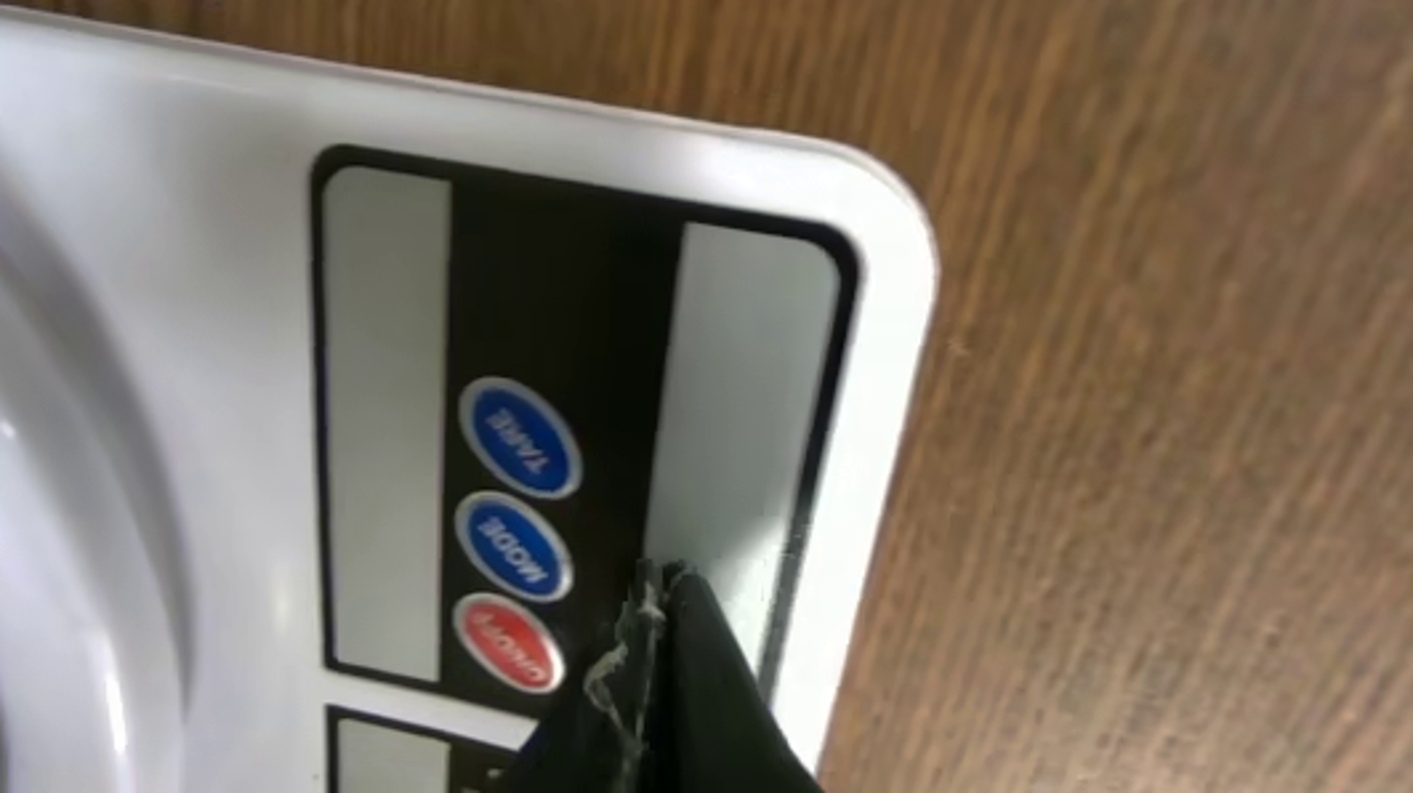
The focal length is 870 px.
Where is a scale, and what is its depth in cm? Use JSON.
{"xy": [333, 349], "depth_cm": 9.4}
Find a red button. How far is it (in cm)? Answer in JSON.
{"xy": [504, 634], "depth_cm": 10.3}
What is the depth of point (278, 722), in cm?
11.6
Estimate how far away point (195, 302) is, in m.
0.10
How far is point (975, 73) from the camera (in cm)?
8.6
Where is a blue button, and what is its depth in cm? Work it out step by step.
Location: (514, 549)
Endpoints: (466, 499), (562, 595)
Size in the image = √((562 − 466)² + (595 − 499)²) = 136 px
Physical size ≈ 1.6 cm
Depth = focal length × physical size ÷ size in the image = 870 × 1.6 ÷ 136 = 10.2 cm
